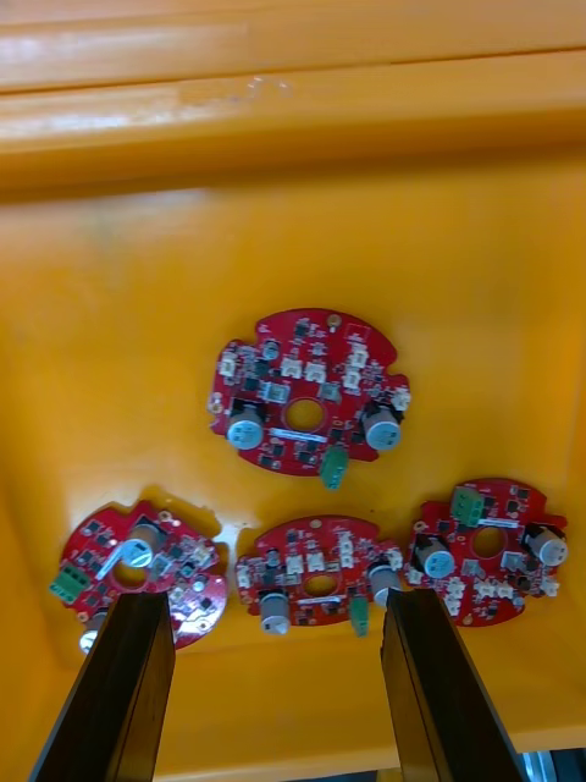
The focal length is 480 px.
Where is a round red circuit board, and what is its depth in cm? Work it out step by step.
Pixel: (183, 563)
Opposite edges: (64, 547), (226, 592)
Apparent span = √((226 − 64)² + (592 − 547)²) = 168 px
True span ≈ 9.0 cm
Distance from the camera = focal length × true span ÷ apparent span = 480 × 9.0 ÷ 168 = 25.7 cm
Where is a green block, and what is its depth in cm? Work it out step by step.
Pixel: (464, 506)
Opposite edges: (463, 523), (470, 489)
Apparent span = √((470 − 463)² + (523 − 489)²) = 35 px
True span ≈ 1.8 cm
Distance from the camera = focal length × true span ÷ apparent span = 480 × 1.8 ÷ 35 = 24.7 cm
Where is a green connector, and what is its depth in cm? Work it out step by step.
Pixel: (70, 582)
Opposite edges: (58, 576), (81, 592)
Apparent span = √((81 − 58)² + (592 − 576)²) = 28 px
True span ≈ 1.5 cm
Distance from the camera = focal length × true span ÷ apparent span = 480 × 1.5 ÷ 28 = 25.7 cm
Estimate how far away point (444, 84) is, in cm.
13.6
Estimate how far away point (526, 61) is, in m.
0.135
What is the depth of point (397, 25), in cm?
13.0
